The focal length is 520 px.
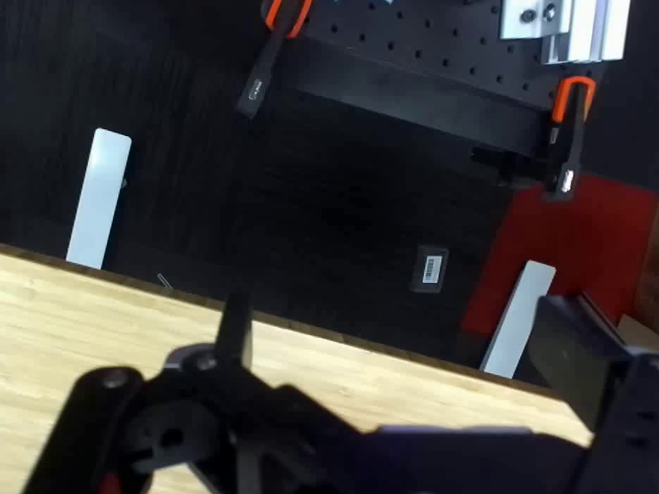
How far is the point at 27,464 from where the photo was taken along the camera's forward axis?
0.35 meters

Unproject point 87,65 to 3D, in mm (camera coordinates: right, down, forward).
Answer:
(-533, -401, 1114)

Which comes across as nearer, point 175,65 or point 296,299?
point 175,65

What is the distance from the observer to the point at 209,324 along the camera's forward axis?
33.8 cm

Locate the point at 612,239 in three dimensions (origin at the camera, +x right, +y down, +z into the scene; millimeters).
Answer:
(721, -20, 1371)

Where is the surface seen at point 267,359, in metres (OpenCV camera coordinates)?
(-0.042, 0.077, 0.349)

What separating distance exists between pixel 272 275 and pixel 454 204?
0.48 m

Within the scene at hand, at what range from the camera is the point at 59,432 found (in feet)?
0.29

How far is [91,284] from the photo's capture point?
12.67 inches

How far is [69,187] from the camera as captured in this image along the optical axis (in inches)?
46.07

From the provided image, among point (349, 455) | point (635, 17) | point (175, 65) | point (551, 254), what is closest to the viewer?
point (349, 455)

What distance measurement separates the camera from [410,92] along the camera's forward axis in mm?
472

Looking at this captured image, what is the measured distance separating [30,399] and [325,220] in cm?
96.6

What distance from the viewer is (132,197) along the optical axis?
119.5 cm

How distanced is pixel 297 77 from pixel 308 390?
26.7 cm

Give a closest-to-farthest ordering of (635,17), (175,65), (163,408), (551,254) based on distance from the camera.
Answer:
(163,408) → (635,17) → (175,65) → (551,254)

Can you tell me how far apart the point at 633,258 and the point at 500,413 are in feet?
3.98

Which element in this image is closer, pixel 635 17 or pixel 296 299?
pixel 635 17

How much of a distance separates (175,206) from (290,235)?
0.931ft

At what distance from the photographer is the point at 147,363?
1.114 ft

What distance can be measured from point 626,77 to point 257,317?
0.42 metres

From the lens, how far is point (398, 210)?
1285 mm

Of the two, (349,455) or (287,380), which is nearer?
(349,455)
